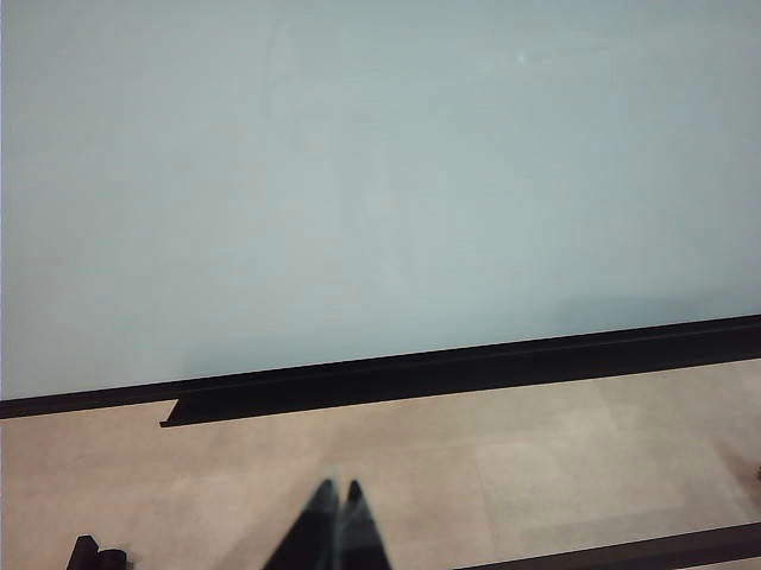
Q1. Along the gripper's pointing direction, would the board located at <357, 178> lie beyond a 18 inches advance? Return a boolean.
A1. False

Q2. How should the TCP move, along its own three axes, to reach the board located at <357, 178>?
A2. 0.5 inches left / 0.9 inches down / 10.1 inches forward

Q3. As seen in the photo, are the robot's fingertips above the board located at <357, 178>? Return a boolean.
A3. False

